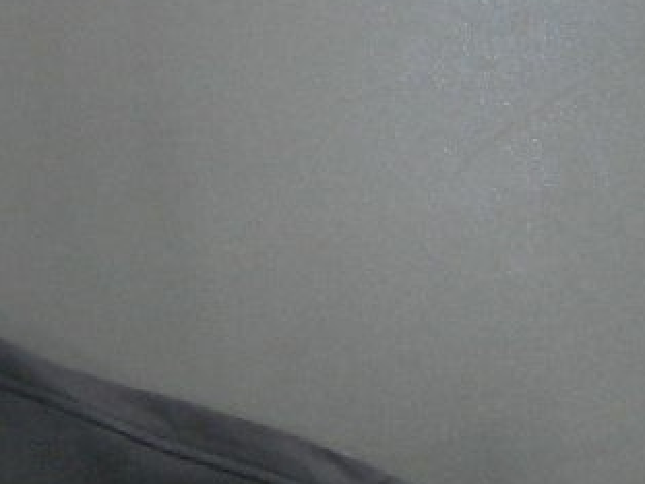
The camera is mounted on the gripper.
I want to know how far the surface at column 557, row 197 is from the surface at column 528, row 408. 2.7 in.
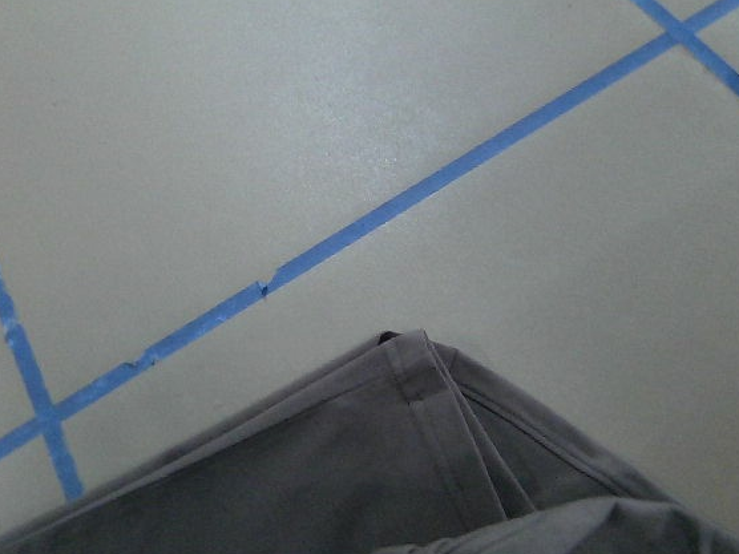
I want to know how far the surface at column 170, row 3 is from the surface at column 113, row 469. 11.7 in.
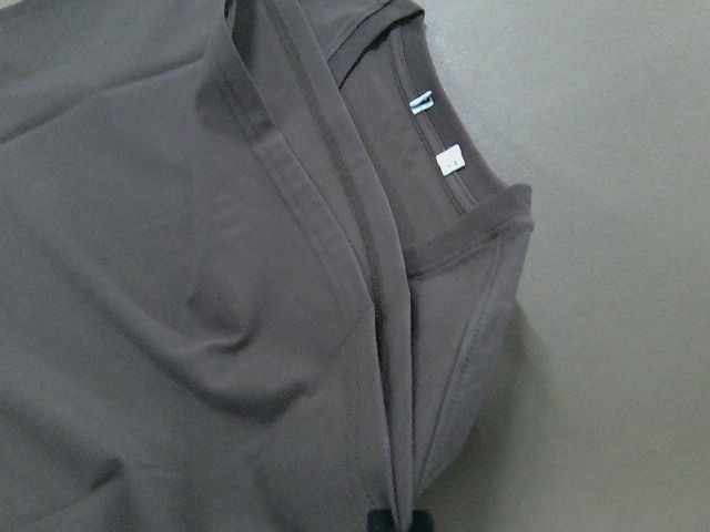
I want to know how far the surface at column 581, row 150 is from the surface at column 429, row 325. 5.1 in.
